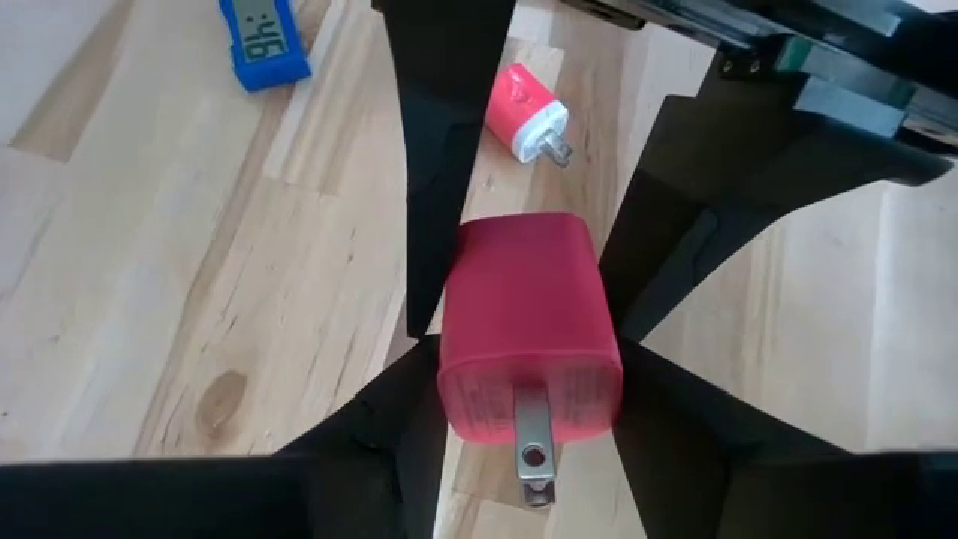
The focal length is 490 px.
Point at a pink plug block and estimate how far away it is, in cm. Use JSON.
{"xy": [527, 324], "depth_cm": 8.3}
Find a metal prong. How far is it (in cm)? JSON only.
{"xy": [533, 421], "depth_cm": 8.1}
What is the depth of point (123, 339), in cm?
21.7
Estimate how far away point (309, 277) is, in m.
0.227
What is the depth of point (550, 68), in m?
0.259
